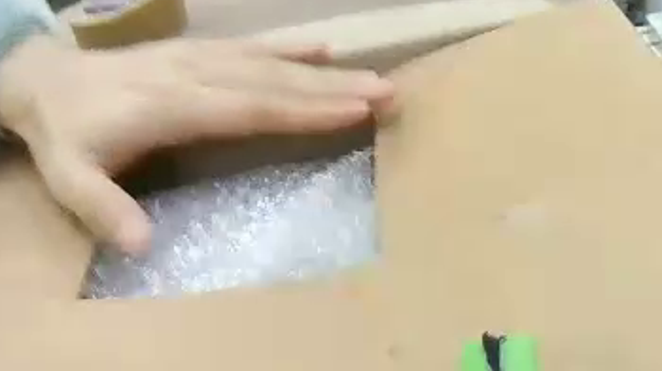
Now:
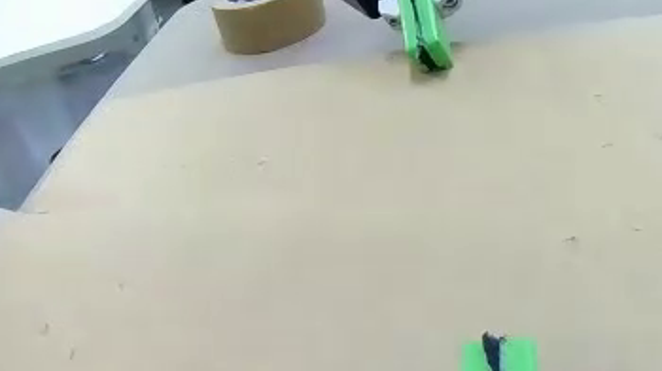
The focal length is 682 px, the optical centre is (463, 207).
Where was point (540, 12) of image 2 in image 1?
[413, 4]
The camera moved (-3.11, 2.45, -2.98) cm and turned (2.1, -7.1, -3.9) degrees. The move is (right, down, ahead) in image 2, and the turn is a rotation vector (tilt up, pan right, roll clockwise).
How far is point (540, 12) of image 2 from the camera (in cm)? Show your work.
Same point in image 1: (413, 4)
Lens distortion: too large to triangulate
Estimated depth ≈ 60.3 cm
